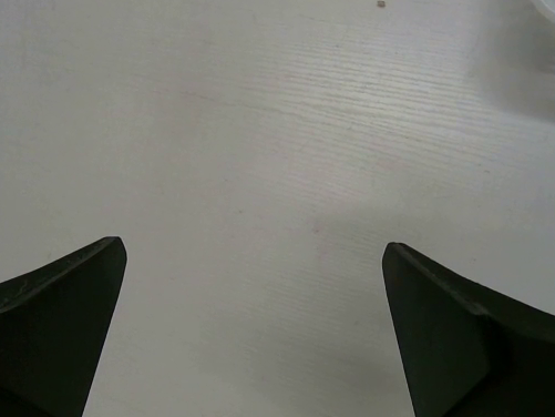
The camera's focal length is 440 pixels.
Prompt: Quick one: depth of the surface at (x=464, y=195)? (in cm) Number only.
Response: 31.8

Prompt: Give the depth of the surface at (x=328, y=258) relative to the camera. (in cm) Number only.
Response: 34.7

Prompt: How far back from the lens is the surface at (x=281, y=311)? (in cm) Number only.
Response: 35.9

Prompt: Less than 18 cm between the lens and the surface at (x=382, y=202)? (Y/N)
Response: N

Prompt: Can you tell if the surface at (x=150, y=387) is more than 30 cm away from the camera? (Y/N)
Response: Y

